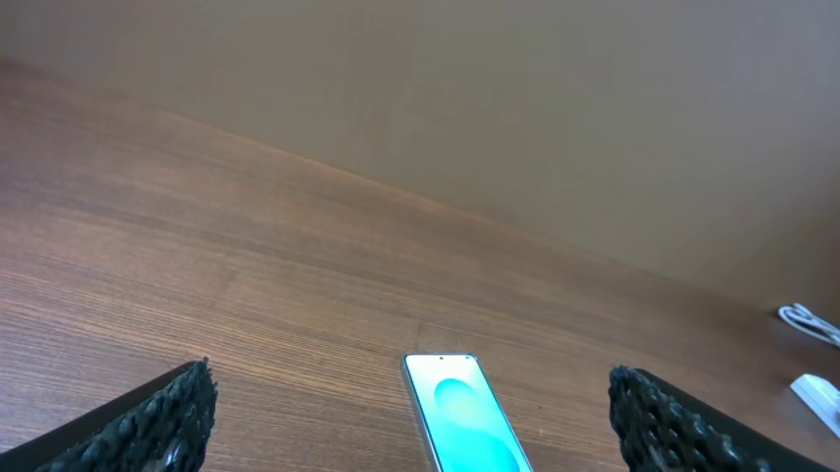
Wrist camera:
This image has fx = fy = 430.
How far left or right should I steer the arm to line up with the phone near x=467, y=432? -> Right by 3.3 cm.
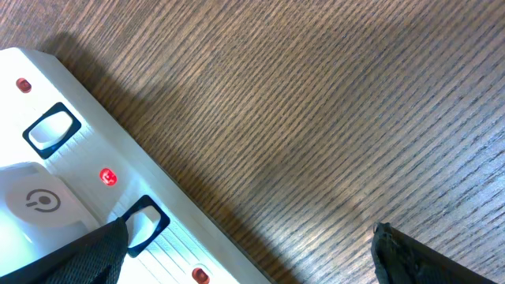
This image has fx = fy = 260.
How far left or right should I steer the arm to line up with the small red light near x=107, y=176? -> Left by 5.7 cm.
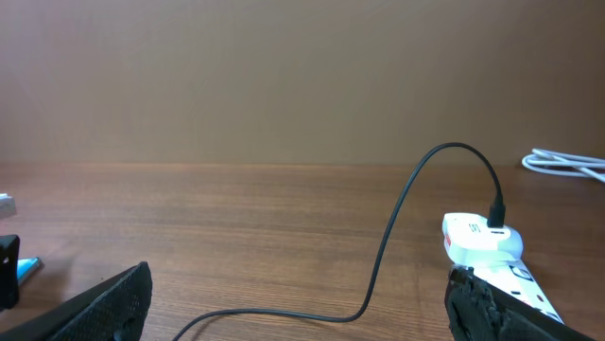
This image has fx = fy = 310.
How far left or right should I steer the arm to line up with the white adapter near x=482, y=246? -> Right by 18.2 cm.
